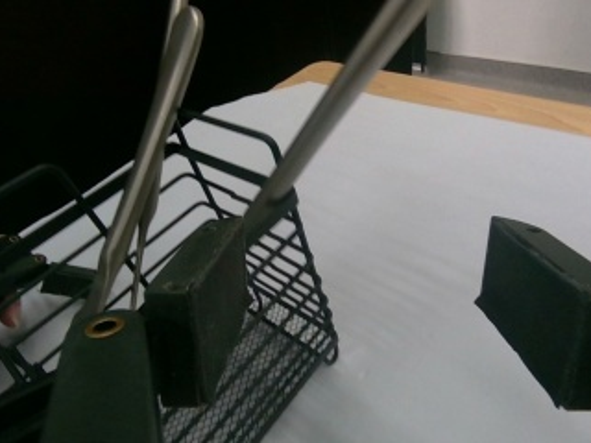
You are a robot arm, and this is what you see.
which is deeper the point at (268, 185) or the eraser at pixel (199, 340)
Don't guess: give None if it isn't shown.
None
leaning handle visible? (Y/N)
Y
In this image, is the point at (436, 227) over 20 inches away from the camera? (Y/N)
N
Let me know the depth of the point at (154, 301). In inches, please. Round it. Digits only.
3
